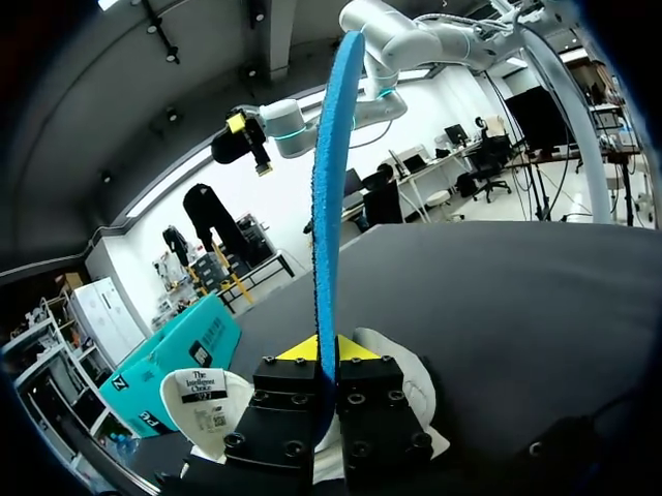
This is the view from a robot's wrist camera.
the spot at (288, 364) depth - 0.08 metres
d(the spot at (514, 240), the spot at (278, 192)) - 3.11 metres
deeper object, the spot at (514, 240) vs the spot at (180, 208) - the spot at (180, 208)
camera range to the spot at (248, 348) - 0.48 metres
direct distance the spot at (172, 296)–the spot at (180, 208) - 1.40 metres
